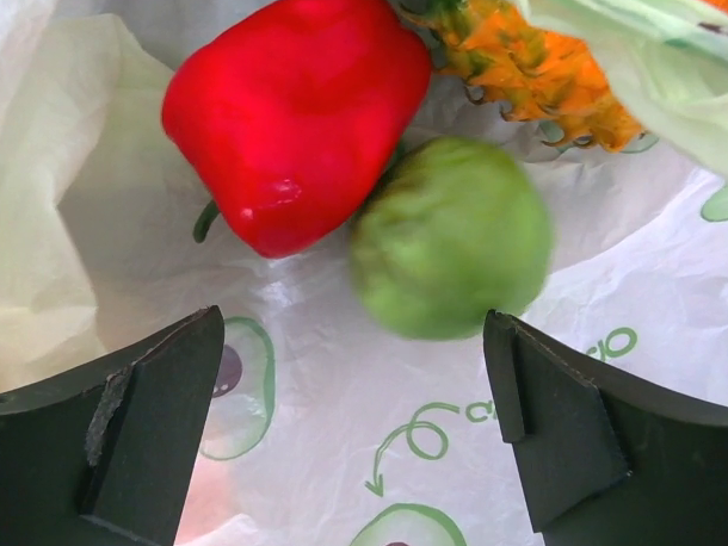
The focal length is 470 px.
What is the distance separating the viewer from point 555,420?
10.0 cm

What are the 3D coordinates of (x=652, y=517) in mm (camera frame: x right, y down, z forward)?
(43, 36, 69)

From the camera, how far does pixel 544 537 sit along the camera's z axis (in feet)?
0.346

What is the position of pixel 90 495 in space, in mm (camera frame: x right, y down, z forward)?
(-46, 38, 79)

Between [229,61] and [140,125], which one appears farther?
[140,125]

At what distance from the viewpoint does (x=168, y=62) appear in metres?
0.184

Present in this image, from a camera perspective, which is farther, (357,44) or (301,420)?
(301,420)

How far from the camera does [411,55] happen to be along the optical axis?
149mm

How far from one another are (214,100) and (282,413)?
127 millimetres

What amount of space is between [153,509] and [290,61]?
0.121 metres

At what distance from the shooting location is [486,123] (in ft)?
0.589

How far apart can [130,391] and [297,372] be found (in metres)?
0.110

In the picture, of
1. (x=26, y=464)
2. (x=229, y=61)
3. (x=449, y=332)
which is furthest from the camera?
(x=449, y=332)

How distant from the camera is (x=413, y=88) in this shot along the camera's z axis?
5.96 inches

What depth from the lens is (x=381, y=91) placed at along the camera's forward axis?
14.3cm

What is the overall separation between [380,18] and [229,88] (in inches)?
2.07

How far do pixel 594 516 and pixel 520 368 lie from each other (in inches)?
1.67

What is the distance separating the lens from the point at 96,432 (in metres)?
0.080

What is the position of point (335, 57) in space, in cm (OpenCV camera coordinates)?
(-0.8, -6.4, 13.8)

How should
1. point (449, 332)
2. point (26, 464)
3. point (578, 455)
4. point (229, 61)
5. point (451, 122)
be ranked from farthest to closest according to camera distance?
point (451, 122)
point (449, 332)
point (229, 61)
point (578, 455)
point (26, 464)

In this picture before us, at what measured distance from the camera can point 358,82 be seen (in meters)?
0.140

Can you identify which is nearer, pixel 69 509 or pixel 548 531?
pixel 69 509
